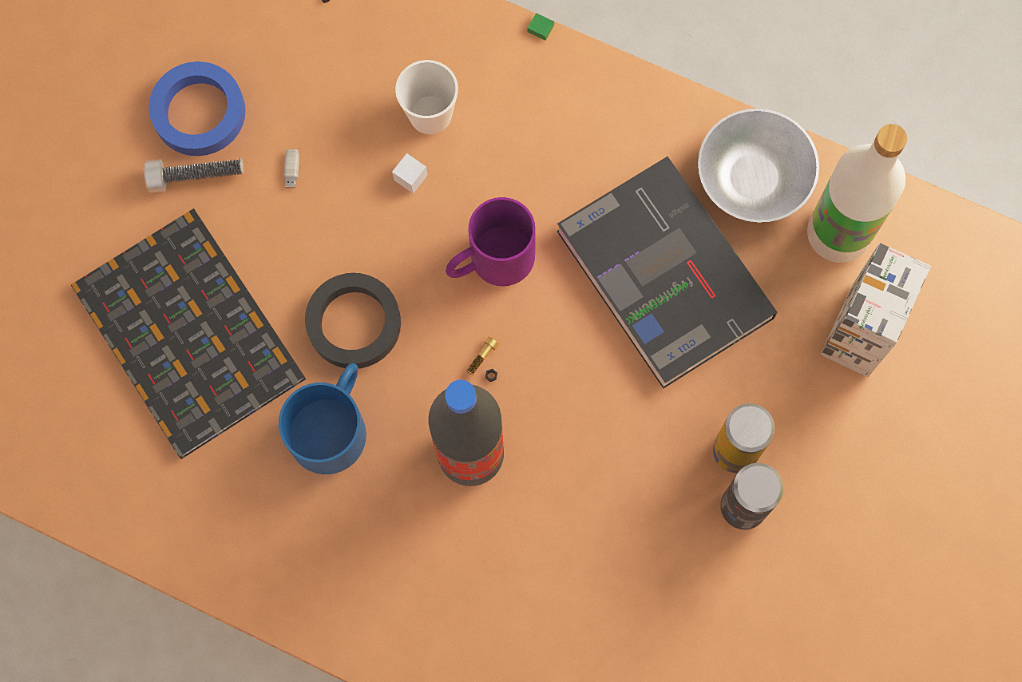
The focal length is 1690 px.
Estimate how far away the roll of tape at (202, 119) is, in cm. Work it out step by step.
Actual size ~ 11.8 cm
Edge pixels: (176, 66), (218, 150)
Size in the image = sqrt((218 - 176)**2 + (150 - 66)**2) = 94 px
Depth = focal length * actual size / size in the image = 1690 * 11.8 / 94 = 212.1 cm
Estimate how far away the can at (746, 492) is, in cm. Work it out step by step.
Actual size ~ 5.1 cm
Edge pixels: (732, 481), (771, 511)
Size in the image = sqrt((771 - 732)**2 + (511 - 481)**2) = 49 px
Depth = focal length * actual size / size in the image = 1690 * 5.1 / 49 = 175.9 cm
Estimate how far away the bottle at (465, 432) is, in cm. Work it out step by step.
Actual size ~ 7.2 cm
Edge pixels: (431, 436), (501, 429)
Size in the image = sqrt((501 - 431)**2 + (436 - 429)**2) = 70 px
Depth = focal length * actual size / size in the image = 1690 * 7.2 / 70 = 173.8 cm
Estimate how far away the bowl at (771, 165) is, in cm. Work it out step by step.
Actual size ~ 14.1 cm
Edge pixels: (698, 165), (818, 165)
Size in the image = 818 - 698 = 120 px
Depth = focal length * actual size / size in the image = 1690 * 14.1 / 120 = 198.6 cm
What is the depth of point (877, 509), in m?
1.916
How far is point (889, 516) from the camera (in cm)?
191.4
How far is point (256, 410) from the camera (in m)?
1.952
